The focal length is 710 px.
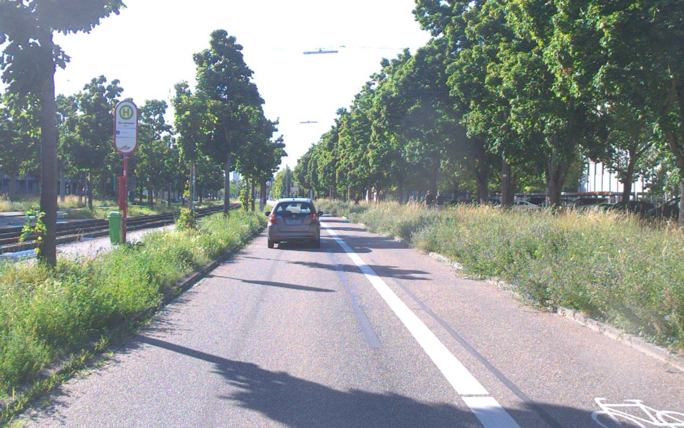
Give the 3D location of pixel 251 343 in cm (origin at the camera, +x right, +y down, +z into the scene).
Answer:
(-97, 133, 761)

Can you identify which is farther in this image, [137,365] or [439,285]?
[439,285]

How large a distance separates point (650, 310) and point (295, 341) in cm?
369

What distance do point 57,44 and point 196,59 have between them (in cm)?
2203

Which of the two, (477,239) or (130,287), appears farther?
(477,239)

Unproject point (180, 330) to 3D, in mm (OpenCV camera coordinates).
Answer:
(-1873, 1289, 8192)

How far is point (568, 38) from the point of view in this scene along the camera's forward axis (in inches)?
716

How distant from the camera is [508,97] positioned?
29030mm

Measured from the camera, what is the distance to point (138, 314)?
885cm

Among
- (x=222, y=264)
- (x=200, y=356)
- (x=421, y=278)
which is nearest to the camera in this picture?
(x=200, y=356)

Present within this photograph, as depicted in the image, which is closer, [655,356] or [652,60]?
[655,356]

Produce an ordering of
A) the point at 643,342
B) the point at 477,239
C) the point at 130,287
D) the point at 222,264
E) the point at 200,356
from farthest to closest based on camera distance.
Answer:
the point at 222,264
the point at 477,239
the point at 130,287
the point at 643,342
the point at 200,356

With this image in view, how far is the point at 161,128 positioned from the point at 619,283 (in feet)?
221

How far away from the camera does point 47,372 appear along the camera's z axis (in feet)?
19.1

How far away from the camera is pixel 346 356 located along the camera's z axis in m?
6.95

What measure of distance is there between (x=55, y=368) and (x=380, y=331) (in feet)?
12.2

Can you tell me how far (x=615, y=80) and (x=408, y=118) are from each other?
2337 centimetres

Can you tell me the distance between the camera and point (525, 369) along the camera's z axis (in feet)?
21.6

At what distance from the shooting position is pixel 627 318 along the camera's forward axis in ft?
25.6

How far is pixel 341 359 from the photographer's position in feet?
22.7

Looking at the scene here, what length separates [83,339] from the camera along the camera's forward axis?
7006mm

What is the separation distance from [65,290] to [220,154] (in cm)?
2343

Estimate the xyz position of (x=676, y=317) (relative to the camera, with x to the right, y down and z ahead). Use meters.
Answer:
(3.18, 0.93, 6.86)
